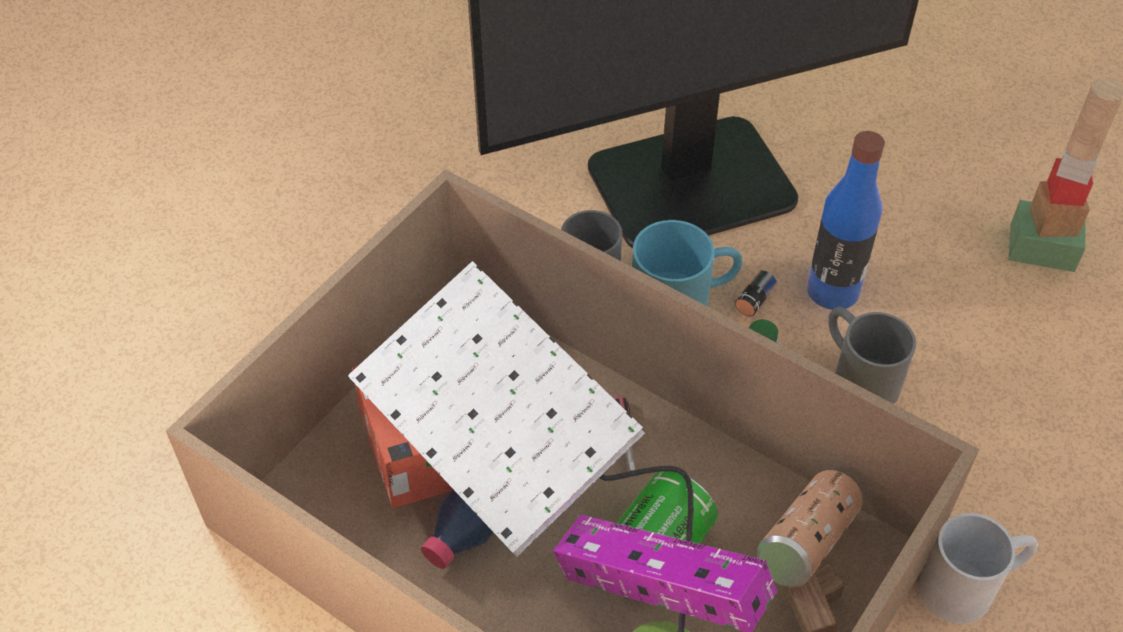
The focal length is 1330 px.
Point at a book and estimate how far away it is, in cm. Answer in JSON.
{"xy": [496, 407], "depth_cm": 122.6}
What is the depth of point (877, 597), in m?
1.086
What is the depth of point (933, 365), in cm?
144.3
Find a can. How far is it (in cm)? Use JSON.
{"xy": [810, 528], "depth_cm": 120.1}
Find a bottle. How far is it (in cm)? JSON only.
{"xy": [848, 228], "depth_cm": 138.7}
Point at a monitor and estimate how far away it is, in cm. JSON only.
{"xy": [674, 69], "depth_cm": 144.9}
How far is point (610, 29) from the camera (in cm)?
137.3
